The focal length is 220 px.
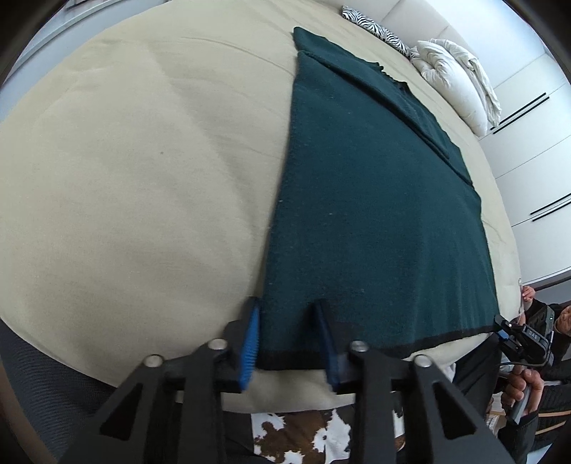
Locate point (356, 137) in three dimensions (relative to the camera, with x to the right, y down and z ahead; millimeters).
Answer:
(77, -117, 206)

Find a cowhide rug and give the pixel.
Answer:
[303,438]

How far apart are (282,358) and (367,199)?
0.151 metres

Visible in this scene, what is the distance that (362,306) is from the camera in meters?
0.157

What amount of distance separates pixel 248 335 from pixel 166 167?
0.109 m

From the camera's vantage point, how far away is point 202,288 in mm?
111

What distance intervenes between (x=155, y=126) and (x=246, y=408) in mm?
196

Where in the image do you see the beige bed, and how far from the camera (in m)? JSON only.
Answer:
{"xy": [125, 172], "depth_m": 0.103}

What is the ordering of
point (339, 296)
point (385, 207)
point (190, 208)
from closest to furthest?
point (190, 208)
point (339, 296)
point (385, 207)

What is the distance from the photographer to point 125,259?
3.67 inches

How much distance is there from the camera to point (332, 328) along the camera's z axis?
0.095 meters

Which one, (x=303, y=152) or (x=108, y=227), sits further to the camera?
(x=303, y=152)

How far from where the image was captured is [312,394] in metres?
0.121

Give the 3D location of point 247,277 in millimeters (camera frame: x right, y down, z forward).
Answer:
(-21, 18, 123)

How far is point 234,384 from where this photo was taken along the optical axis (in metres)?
0.064

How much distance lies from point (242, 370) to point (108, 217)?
107 millimetres

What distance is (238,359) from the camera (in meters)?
0.071

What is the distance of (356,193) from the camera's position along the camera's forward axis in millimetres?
185

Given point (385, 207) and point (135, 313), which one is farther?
point (385, 207)

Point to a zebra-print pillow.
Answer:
[378,31]

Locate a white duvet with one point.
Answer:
(460, 82)

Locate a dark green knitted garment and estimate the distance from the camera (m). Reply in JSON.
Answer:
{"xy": [374, 200], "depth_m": 0.192}
